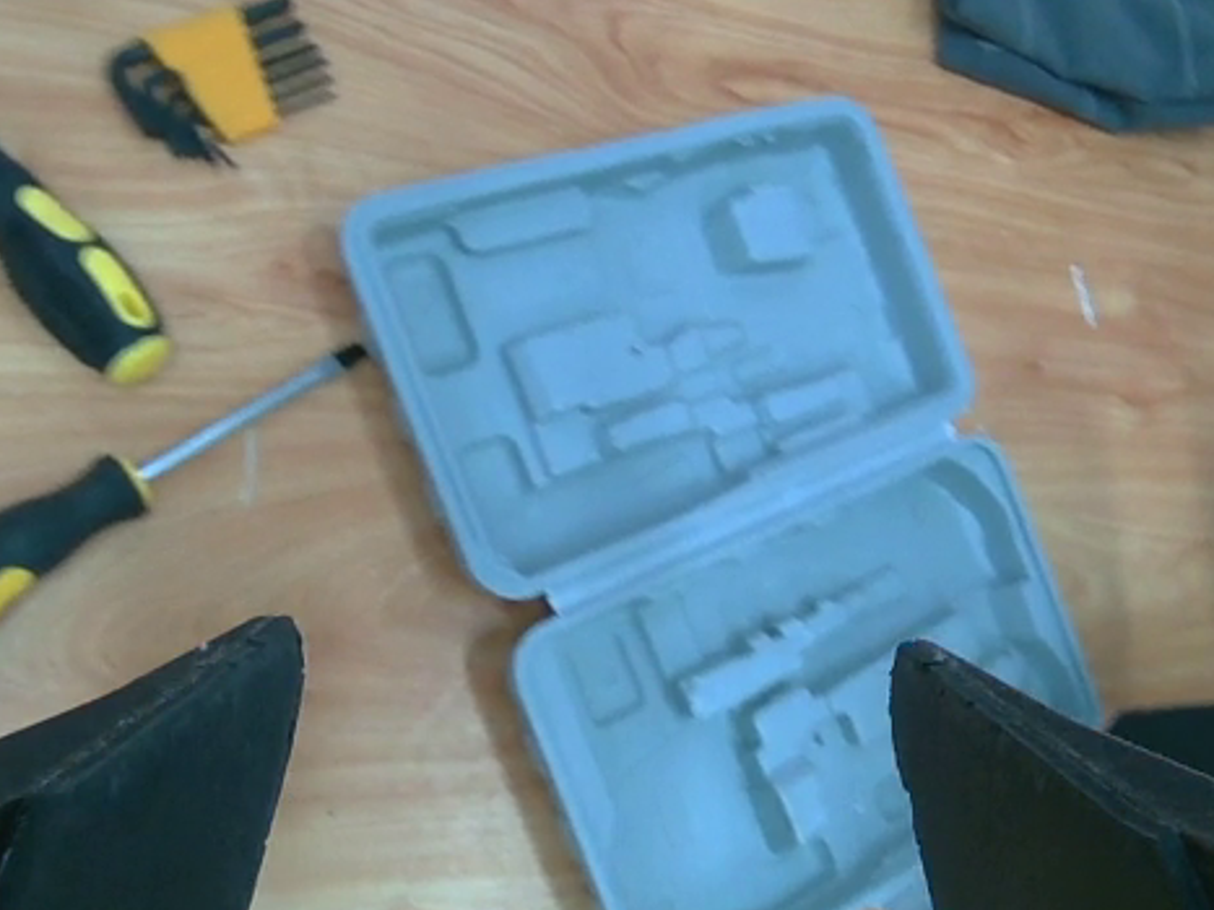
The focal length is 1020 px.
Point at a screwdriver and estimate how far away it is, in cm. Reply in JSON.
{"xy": [68, 276], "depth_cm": 24.7}
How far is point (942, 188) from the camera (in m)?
0.404
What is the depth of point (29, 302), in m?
0.251
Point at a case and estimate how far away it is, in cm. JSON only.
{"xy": [679, 373], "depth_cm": 32.7}
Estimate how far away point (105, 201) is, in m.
0.275
